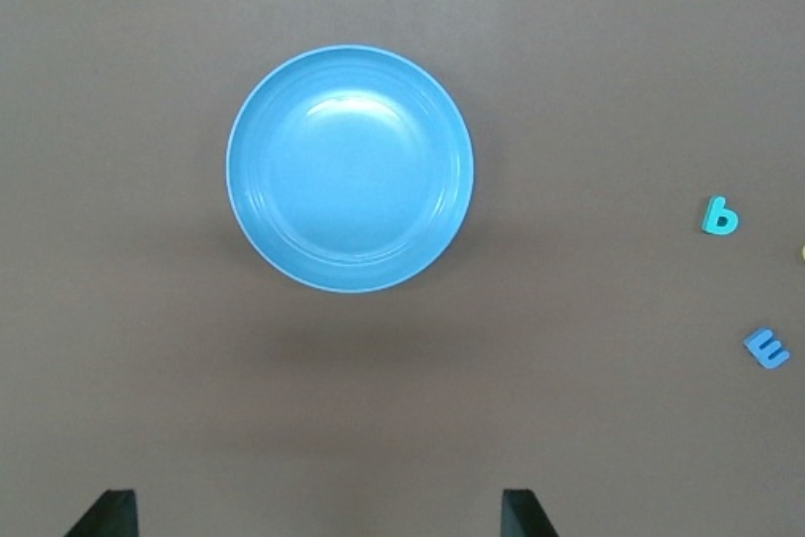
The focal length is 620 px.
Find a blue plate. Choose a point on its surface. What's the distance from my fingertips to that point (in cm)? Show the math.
Where the fingertips would meet: pixel (321, 503), depth ≈ 16.4 cm
Blue plate: pixel (349, 150), depth ≈ 50.7 cm
Forward = object depth - fingertip depth = 50.7 - 16.4 = 34.3 cm
Right of the fingertips ≈ 0.2 cm
Down from the fingertips ≈ -16.0 cm
Straight-line distance = √(forward² + right² + down²) = √(34.3² + 0.2² + (-16.0)²) = 37.8 cm
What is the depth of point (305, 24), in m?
0.486
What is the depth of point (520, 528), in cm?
13.1
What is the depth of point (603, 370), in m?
0.560
